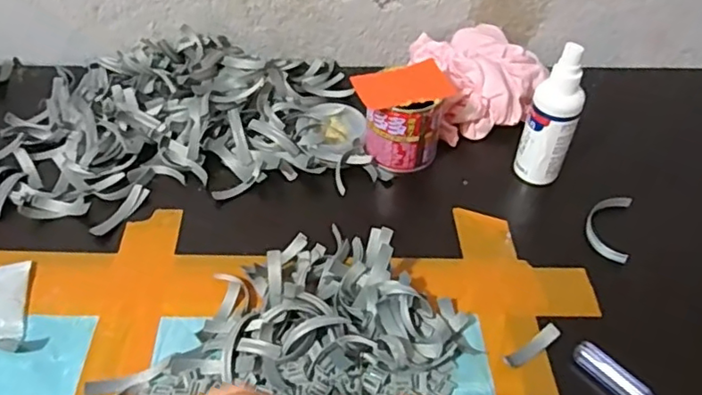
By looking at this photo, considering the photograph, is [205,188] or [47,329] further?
[205,188]

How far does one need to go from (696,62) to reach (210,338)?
0.60 metres

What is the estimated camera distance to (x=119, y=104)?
21.91 inches

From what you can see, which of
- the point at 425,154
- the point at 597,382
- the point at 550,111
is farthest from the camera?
the point at 425,154

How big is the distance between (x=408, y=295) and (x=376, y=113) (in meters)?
0.16

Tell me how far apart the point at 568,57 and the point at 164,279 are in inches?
13.57

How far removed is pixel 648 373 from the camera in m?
0.74

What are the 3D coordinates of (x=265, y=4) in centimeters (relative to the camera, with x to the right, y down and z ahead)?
(-8.7, -19.7, 58.7)

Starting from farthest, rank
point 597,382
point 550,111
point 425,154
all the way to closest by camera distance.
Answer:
point 425,154
point 550,111
point 597,382

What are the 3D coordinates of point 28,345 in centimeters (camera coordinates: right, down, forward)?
(-21.2, 9.6, 39.5)

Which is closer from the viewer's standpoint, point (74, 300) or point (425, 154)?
point (74, 300)

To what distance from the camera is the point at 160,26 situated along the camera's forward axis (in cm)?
60.1

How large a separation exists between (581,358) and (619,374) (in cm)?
2.4

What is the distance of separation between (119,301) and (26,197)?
0.14 metres

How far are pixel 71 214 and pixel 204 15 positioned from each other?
24.4 cm

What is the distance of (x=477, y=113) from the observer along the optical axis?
54.2 centimetres

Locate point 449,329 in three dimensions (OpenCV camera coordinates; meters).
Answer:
(0.067, 0.090, 0.409)

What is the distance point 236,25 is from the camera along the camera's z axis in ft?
1.98

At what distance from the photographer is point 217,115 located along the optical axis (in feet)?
1.74

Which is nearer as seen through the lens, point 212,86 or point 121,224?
point 121,224

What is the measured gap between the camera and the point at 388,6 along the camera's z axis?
0.59 metres

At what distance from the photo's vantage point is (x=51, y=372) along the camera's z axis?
0.39 m

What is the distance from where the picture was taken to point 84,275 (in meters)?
0.44
